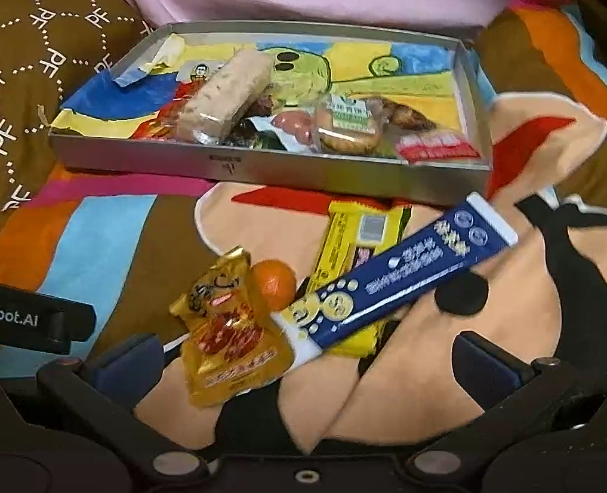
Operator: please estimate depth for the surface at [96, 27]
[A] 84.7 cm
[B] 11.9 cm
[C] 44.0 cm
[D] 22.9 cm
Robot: C
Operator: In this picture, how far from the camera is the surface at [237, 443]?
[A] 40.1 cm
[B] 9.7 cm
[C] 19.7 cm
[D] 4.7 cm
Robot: C
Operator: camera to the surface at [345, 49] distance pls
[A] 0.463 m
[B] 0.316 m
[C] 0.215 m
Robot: A
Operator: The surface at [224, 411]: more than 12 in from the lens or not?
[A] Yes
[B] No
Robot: B
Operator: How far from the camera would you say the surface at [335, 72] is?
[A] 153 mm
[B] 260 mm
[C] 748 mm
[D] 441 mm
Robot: D
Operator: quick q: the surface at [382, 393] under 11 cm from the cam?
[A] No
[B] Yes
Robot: A
